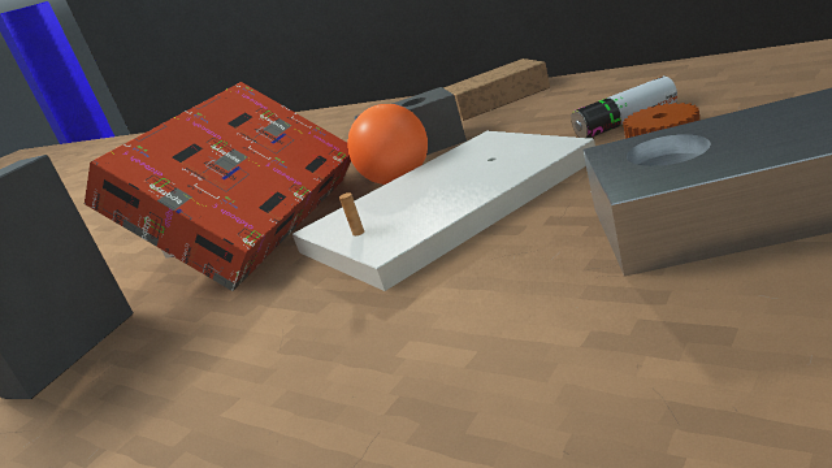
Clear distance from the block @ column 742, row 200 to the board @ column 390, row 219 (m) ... 0.04 m
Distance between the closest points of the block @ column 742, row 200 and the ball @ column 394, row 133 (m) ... 0.14 m
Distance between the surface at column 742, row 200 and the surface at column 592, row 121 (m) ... 0.18 m
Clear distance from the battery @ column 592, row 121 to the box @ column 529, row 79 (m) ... 0.14 m
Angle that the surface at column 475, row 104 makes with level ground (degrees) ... 90 degrees
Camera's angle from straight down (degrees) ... 67 degrees
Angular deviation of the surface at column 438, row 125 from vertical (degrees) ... 0 degrees
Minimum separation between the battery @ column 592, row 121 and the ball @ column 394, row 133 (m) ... 0.10 m
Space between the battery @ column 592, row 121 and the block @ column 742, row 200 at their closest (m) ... 0.10 m
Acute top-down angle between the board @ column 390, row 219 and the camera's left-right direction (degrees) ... 37 degrees
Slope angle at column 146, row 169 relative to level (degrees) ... 42 degrees
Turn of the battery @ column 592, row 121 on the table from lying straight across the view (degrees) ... 18 degrees
